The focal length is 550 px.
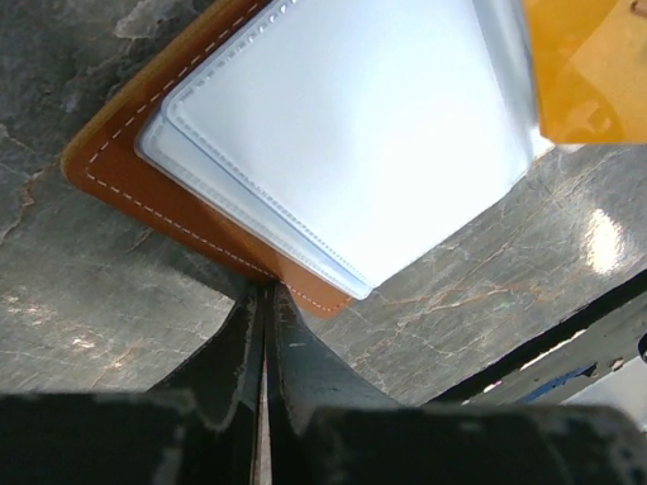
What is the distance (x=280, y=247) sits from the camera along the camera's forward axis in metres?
0.126

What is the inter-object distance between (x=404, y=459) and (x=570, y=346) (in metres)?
0.325

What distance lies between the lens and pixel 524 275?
0.226m

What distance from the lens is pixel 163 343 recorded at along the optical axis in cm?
14.7

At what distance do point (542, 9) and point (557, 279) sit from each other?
0.162 m

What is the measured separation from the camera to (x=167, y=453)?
31mm

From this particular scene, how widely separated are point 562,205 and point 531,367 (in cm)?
15.5

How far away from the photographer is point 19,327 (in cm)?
11.8

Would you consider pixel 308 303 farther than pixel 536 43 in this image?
Yes

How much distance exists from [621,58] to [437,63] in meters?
0.036

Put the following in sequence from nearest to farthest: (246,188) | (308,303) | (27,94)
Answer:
(27,94), (246,188), (308,303)

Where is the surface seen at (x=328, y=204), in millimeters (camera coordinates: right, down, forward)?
(1, -8, 122)

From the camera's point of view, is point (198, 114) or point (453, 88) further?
point (453, 88)

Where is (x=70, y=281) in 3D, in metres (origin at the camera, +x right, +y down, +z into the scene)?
(-0.055, 0.009, 0.115)

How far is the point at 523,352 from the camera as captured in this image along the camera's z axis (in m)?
0.304

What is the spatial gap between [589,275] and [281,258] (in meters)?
0.184

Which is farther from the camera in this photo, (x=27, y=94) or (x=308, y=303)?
(x=308, y=303)

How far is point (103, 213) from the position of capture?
0.348 feet

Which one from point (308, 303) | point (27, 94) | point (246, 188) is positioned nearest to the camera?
point (27, 94)

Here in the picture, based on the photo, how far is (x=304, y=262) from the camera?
5.28 inches

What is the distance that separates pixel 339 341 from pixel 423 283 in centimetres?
3.5

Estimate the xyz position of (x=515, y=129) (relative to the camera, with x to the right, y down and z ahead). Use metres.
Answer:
(0.046, -0.027, 0.135)

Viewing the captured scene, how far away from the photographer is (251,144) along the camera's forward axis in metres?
0.100
